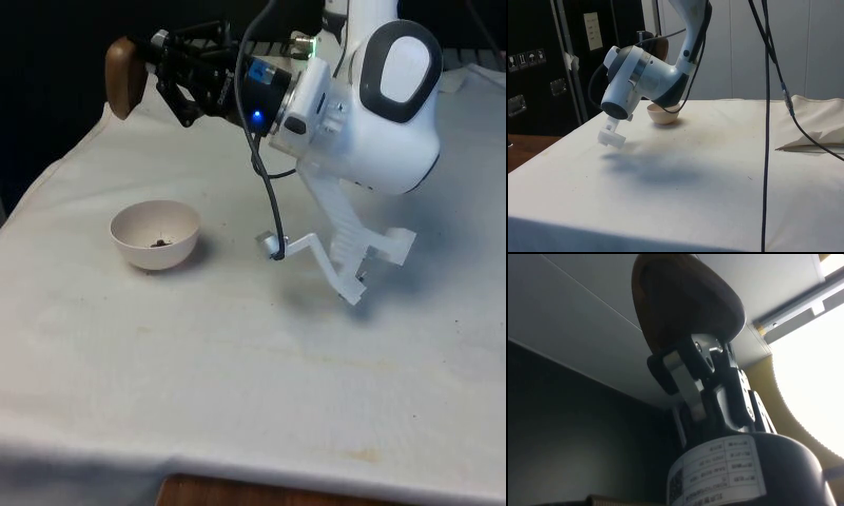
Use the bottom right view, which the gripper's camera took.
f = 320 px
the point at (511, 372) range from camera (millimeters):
1196
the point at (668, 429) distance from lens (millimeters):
2131
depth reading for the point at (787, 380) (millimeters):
1524
